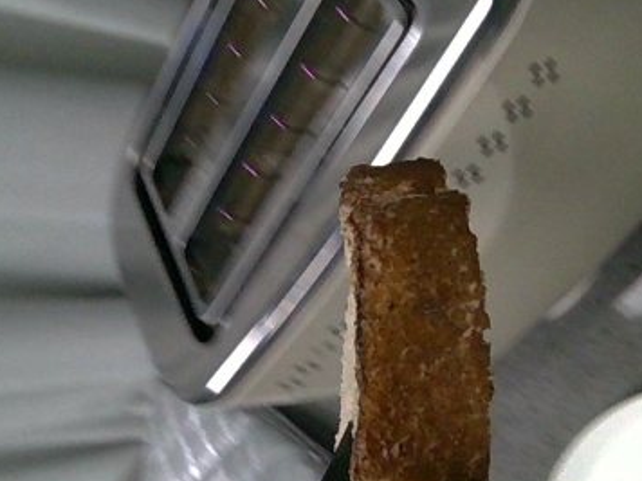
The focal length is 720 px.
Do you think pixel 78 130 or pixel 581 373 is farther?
pixel 78 130

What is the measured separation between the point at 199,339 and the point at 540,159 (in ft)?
0.490

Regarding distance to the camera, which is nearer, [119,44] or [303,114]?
[303,114]

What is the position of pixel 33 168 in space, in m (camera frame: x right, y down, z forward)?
(-0.161, -0.040, 0.400)

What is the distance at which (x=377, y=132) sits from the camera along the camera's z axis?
0.220 meters

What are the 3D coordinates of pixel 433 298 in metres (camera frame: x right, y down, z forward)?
(0.012, 0.006, 0.077)

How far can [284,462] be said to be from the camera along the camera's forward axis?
0.468m

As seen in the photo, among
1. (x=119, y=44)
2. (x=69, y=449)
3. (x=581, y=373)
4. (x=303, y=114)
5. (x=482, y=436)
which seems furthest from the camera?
(x=69, y=449)

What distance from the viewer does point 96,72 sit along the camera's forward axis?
1.331 ft

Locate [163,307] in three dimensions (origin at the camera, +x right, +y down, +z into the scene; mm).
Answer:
(-71, 30, 320)

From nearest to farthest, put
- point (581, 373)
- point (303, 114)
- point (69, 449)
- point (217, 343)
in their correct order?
point (303, 114), point (217, 343), point (581, 373), point (69, 449)

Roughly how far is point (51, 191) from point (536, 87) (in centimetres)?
30.0

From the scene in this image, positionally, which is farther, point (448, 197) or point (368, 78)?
point (368, 78)

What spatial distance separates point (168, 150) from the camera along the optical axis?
32.7cm

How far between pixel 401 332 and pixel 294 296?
174 millimetres

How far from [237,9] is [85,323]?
312 mm

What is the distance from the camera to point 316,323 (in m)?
0.263

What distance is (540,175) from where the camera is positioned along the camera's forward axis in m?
0.254

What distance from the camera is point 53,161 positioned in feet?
1.325

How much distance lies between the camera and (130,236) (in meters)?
0.348

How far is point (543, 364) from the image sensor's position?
1.225 feet

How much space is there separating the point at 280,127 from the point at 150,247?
0.106 m

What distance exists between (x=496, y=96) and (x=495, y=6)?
28 mm
